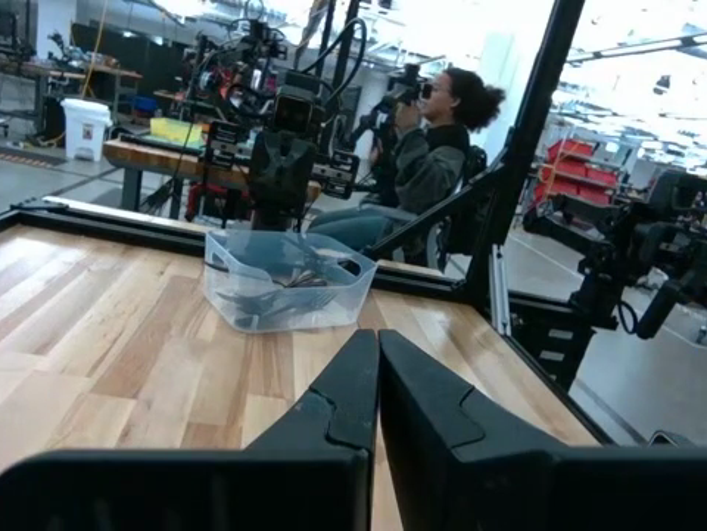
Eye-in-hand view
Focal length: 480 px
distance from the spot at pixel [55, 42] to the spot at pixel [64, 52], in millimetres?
~118 mm.

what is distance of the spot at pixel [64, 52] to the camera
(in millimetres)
~4675 mm.

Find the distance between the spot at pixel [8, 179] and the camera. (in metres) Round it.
~3.87 m.

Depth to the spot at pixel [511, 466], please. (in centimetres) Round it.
~4 cm.

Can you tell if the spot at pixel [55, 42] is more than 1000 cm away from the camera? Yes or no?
No.

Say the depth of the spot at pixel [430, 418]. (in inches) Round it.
~3 in.

